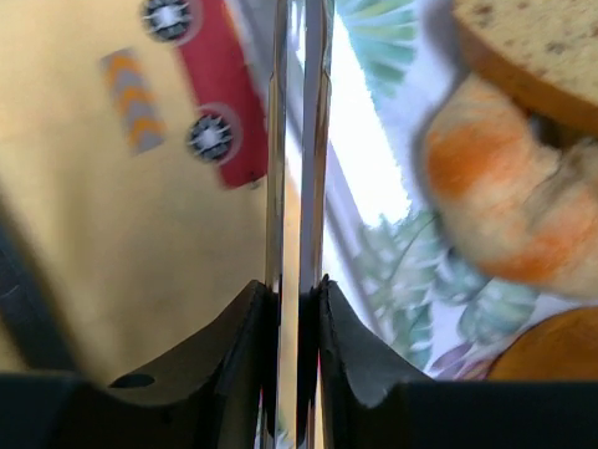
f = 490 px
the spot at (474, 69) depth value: 19.2 centimeters.
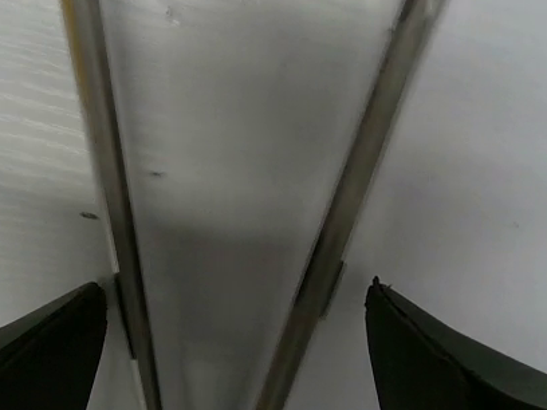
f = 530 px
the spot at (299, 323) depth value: 16.0 centimeters.
